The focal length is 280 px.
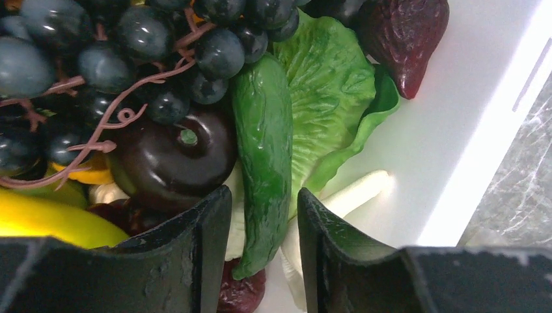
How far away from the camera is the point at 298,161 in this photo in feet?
0.537

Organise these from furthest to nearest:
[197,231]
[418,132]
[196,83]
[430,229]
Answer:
[418,132], [430,229], [196,83], [197,231]

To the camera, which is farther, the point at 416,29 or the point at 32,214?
the point at 416,29

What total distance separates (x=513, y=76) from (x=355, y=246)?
0.391ft

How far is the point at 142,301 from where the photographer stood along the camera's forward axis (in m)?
0.056

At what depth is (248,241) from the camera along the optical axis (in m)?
0.156

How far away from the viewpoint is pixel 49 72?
8.9 cm

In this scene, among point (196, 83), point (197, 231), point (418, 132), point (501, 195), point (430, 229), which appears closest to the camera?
point (197, 231)

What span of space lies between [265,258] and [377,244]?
96 mm

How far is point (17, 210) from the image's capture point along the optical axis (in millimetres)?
100

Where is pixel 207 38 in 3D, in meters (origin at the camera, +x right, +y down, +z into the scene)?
(-0.024, -0.042, 0.099)

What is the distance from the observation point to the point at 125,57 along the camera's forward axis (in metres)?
0.097

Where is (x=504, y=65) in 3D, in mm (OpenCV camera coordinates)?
(106, -43, 129)

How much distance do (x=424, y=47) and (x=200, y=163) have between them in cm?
13.6

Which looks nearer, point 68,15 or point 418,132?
point 68,15

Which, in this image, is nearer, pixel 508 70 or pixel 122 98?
pixel 122 98

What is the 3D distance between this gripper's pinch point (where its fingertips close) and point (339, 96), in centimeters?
6.9

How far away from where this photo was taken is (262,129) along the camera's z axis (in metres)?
0.136

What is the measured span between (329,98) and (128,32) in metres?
0.105

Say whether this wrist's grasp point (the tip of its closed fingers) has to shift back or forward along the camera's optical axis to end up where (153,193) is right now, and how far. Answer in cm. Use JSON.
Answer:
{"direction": "back", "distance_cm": 2.3}

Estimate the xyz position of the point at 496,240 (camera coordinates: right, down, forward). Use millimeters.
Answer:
(302, 112, 380)

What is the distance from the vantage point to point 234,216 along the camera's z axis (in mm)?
161

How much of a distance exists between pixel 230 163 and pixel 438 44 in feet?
0.457

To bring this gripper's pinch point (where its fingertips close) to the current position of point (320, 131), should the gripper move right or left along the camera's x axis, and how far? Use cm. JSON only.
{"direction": "right", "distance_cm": 3.2}

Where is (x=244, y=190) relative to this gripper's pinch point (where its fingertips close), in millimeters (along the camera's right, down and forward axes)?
(-10, 0, 2)

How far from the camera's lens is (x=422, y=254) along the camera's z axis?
3.4 centimetres

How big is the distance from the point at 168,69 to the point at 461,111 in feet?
0.459
